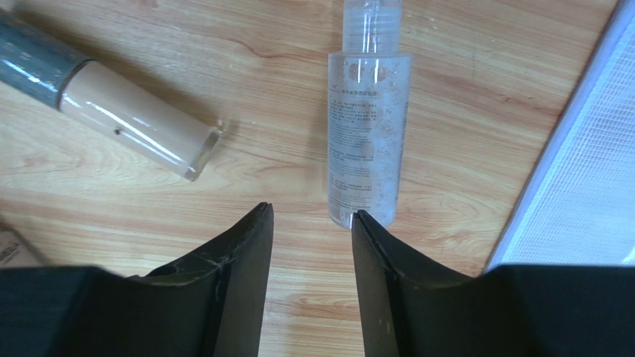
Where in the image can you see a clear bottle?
(369, 141)

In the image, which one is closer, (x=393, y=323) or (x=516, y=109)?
(x=393, y=323)

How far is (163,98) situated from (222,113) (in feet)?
0.11

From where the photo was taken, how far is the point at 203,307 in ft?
0.20

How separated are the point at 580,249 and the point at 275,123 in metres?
0.26

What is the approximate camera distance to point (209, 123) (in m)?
0.18

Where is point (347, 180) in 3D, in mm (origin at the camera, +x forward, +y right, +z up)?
(168, 18, -2)

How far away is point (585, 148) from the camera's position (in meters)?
0.21

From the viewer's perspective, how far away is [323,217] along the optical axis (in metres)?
0.22

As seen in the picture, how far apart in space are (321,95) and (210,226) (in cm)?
11.4

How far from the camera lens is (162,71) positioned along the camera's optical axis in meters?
0.17

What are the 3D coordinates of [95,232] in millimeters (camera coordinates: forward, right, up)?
(211, -145, -37)

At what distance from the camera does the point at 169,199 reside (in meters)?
0.20

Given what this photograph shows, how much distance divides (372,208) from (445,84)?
8.6cm

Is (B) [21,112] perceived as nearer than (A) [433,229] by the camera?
Yes

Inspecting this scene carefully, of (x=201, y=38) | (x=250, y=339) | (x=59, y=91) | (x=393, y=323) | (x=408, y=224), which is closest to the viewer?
(x=393, y=323)

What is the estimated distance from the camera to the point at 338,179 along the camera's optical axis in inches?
6.70

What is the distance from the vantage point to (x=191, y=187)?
202 millimetres
